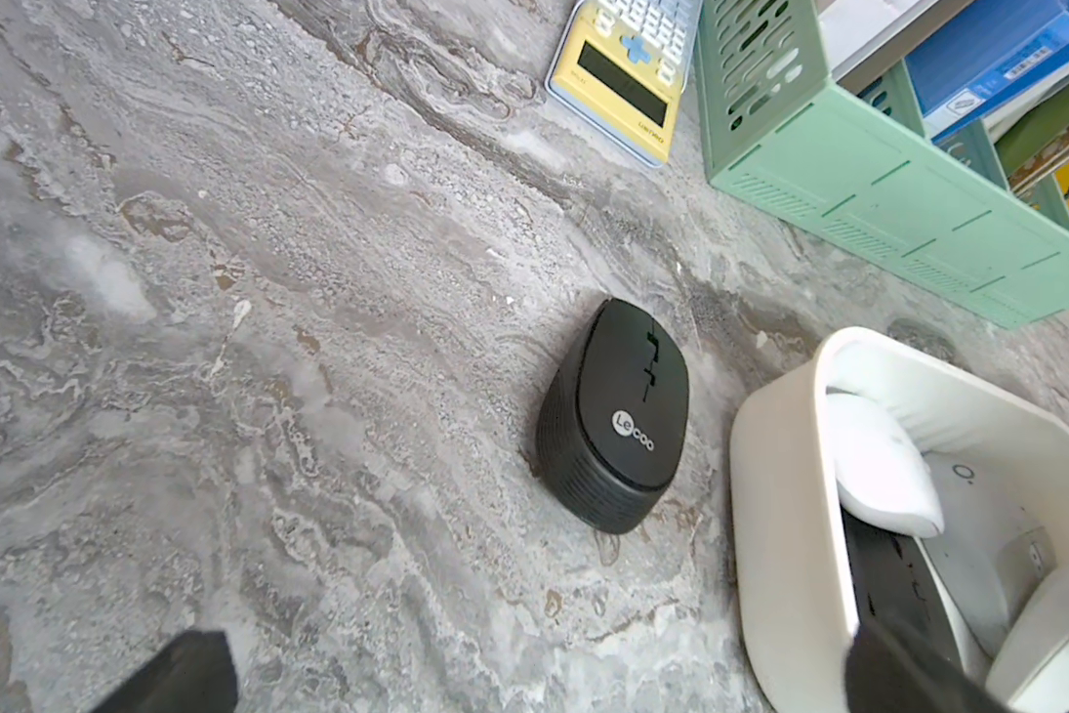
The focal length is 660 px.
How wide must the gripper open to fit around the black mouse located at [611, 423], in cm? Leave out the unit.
5.6

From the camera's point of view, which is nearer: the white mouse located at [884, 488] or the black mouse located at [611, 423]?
black mouse

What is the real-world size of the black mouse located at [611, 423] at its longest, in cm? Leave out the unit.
8.5

